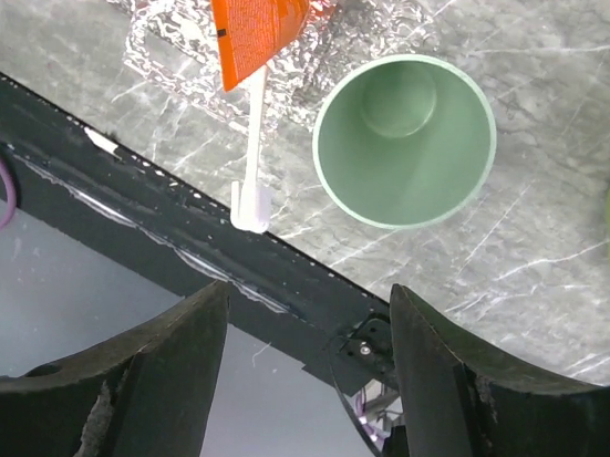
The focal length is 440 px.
[request] What's the camera depth reading for point (169,342)?
[reply] 0.094 m
[request] Which is further off, point (464,346) or point (603,44)?
[reply] point (603,44)
[request] Which is more close to camera, point (223,222) or point (269,445)?
[reply] point (223,222)
